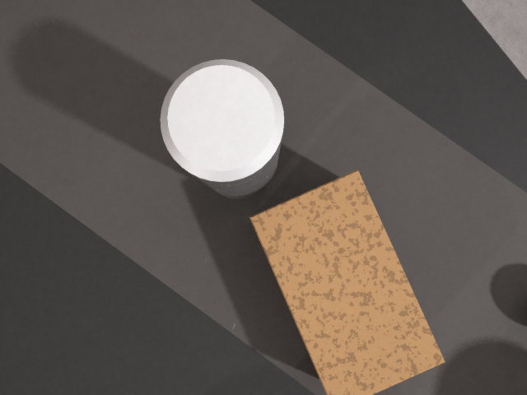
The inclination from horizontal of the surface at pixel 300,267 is 0 degrees.
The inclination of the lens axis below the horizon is 86 degrees.
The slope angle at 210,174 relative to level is 44 degrees.
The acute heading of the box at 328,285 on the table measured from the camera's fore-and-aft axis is 19 degrees.
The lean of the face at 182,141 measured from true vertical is 90 degrees.
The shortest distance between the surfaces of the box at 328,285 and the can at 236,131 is 1.4 cm.
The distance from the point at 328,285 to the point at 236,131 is 12.0 cm.
